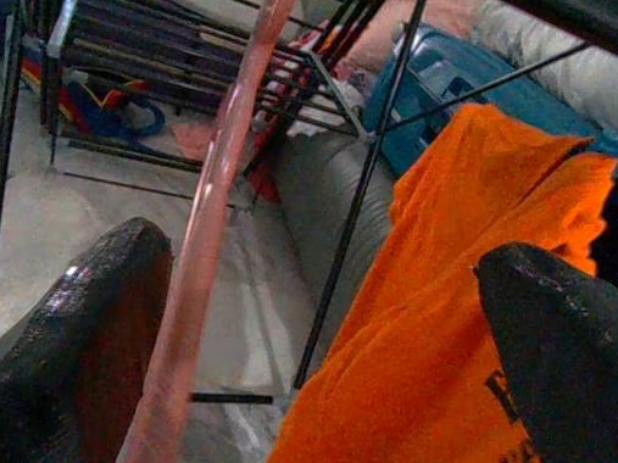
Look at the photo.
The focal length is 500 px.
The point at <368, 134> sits 82.8 centimetres from the camera.
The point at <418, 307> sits 31.4 centimetres from the camera.
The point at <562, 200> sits 26.8 centimetres from the camera.
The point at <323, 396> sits 36.5 centimetres from the camera.
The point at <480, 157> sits 35.8 centimetres from the camera.
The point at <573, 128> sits 74.3 centimetres from the camera.
